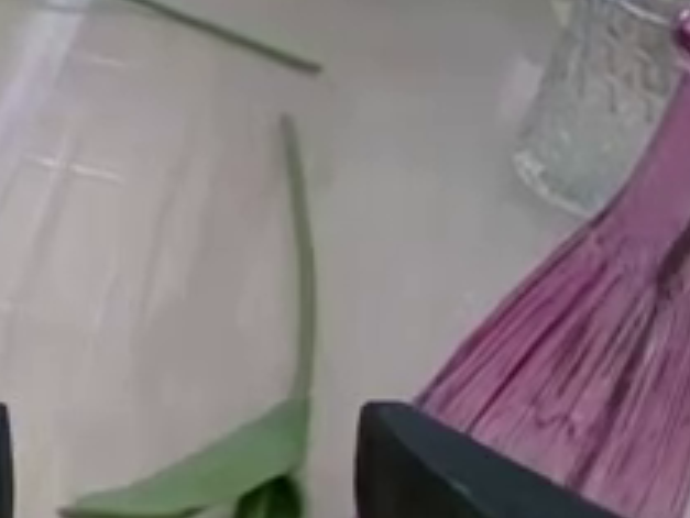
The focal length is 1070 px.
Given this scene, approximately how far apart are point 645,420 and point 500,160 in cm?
25.7

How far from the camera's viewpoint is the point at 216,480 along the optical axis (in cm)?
24.5

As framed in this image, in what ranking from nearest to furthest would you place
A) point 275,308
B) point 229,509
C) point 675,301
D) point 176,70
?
1. point 675,301
2. point 229,509
3. point 275,308
4. point 176,70

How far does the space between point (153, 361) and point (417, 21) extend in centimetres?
31.9

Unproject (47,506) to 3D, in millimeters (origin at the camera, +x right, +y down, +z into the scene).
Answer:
(-74, 63, 261)

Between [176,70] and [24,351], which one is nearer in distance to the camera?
[24,351]

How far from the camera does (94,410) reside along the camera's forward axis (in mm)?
291

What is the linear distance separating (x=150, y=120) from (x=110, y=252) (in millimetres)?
93

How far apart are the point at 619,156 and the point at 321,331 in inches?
6.01

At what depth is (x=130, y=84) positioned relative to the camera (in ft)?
1.464

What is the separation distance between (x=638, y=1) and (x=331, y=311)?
160 millimetres

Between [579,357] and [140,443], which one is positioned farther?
[140,443]

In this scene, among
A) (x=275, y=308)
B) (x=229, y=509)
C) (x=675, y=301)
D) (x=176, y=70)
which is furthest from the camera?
(x=176, y=70)

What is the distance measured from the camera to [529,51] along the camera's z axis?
0.581 m

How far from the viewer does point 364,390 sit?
333 mm

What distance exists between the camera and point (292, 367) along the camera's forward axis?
33.2 centimetres

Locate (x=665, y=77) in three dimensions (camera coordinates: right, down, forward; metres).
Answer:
(0.110, -0.065, 0.419)

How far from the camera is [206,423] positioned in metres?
0.301

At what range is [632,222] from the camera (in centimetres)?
23.0

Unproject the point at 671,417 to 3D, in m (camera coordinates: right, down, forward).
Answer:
(0.062, 0.031, 0.231)

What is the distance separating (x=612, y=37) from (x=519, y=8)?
224 millimetres

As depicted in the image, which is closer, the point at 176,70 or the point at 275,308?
the point at 275,308

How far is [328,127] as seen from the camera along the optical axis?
461 mm
